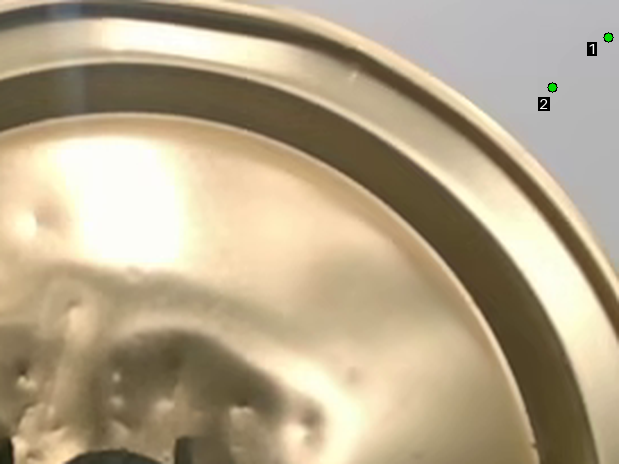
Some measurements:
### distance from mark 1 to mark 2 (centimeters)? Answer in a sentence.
I get 4.2cm.

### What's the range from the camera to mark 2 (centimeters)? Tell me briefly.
Looks like 45.6cm.

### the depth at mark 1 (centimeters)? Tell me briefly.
Maybe 46.8cm.

